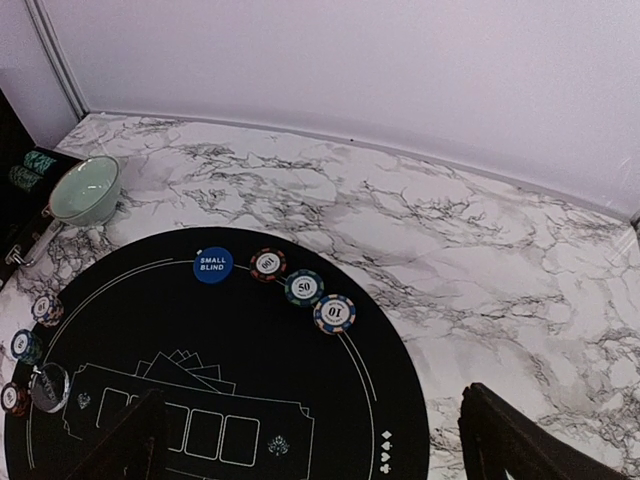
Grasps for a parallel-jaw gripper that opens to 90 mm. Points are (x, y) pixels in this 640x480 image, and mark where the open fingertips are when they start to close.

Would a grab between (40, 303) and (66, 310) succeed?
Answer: Yes

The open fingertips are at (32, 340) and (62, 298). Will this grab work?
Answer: No

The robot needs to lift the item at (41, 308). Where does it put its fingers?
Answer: [[50, 287], [59, 338]]

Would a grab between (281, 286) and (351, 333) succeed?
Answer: Yes

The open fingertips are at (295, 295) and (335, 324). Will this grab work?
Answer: No

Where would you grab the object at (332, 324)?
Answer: [[303, 320], [337, 292]]

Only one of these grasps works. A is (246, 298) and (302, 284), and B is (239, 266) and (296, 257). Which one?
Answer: B

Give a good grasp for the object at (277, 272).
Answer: [[241, 276], [294, 262]]

